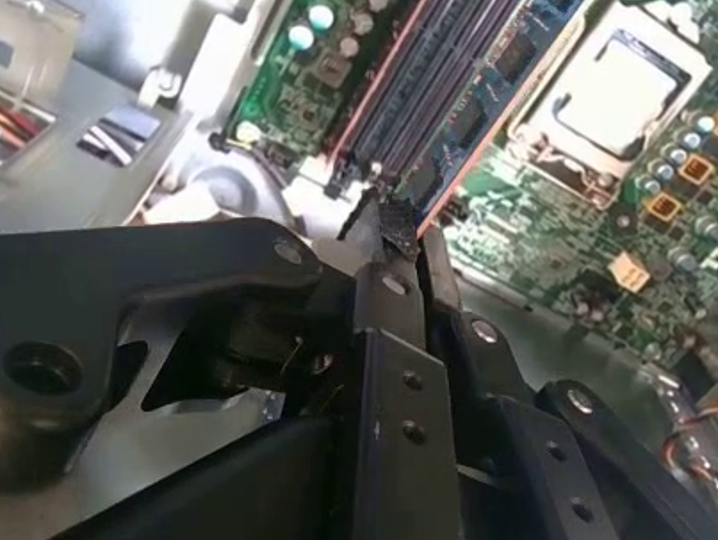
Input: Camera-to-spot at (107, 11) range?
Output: About 26.6 centimetres.
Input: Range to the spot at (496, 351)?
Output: Roughly 12.1 centimetres.
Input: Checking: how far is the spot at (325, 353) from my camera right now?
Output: About 11.0 centimetres.
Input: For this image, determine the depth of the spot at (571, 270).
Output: Depth: 29.9 centimetres.
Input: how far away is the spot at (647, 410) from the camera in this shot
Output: Depth: 31.3 centimetres.
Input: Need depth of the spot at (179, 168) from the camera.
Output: Somewhere near 27.6 centimetres.
